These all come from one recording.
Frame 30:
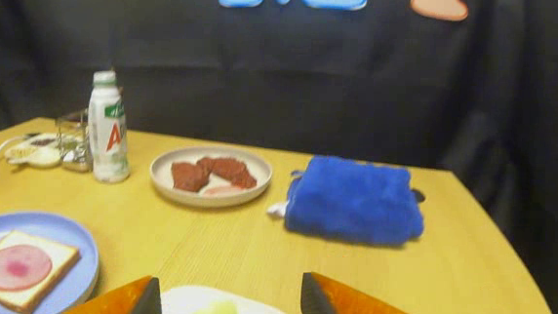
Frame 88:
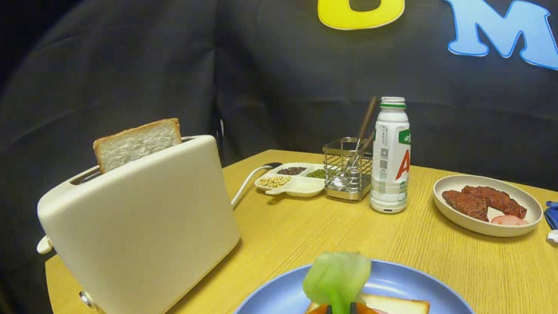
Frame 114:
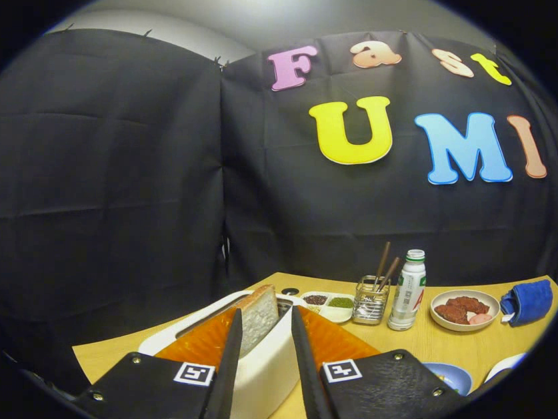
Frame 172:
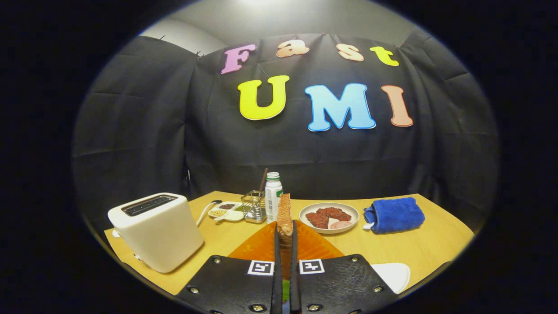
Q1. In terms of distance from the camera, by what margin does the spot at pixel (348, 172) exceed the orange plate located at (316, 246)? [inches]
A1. approximately 23.0 inches

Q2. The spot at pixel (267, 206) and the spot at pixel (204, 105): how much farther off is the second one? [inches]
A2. approximately 18.0 inches

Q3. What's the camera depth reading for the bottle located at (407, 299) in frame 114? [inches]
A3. approximately 13.5 inches

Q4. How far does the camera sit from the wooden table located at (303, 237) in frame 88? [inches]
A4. approximately 13.1 inches

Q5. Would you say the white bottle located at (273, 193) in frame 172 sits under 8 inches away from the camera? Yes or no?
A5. no

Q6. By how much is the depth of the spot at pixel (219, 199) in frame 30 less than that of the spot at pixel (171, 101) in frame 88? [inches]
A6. 17.7 inches

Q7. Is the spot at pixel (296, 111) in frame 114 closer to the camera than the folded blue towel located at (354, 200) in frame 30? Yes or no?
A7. no

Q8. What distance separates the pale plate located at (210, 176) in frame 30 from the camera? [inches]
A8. approximately 20.6 inches

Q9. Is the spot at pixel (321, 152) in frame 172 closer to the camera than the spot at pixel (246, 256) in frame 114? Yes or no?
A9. yes

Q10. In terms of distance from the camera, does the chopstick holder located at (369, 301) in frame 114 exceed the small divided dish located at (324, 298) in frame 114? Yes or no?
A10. no

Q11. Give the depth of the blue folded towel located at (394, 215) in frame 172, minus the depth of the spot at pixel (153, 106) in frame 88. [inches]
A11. -21.5 inches

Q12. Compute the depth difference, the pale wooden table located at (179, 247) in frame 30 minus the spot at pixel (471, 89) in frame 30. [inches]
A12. approximately -14.9 inches

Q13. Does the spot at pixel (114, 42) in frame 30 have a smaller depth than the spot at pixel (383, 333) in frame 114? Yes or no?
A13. no

